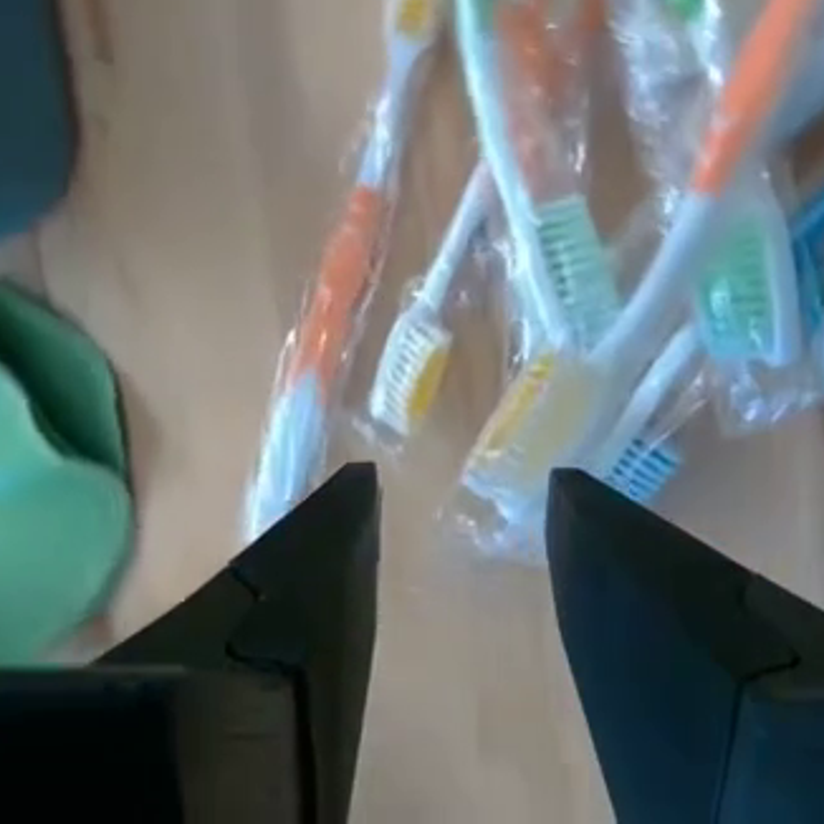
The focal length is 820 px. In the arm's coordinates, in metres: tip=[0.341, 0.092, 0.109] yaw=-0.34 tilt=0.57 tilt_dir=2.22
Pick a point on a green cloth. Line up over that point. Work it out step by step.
Green cloth: at (8, 504)
Where the gripper would land: (617, 443)
Offset right in the picture ≈ -0.198 m
Offset up in the picture ≈ -0.031 m
Picture right, in the arm's axes = (cos(yaw), sin(yaw)) = (cos(-0.34), sin(-0.34)) = (0.943, -0.333)
Picture up, in the arm's axes = (-sin(yaw), cos(yaw)) = (0.333, 0.943)
Move = offset right * picture right + offset up * picture up = -0.198 * (0.943, -0.333) + (-0.031) * (0.333, 0.943) = (-0.197, 0.037) m
Goal = tip + move = (0.341, 0.092) + (-0.197, 0.037) = (0.144, 0.129) m
Distance to move = sqrt((-0.197)^2 + 0.037^2) = 0.200 m
Lined up before the move (within 0.02 m)? 0.200 >= 0.02, so no
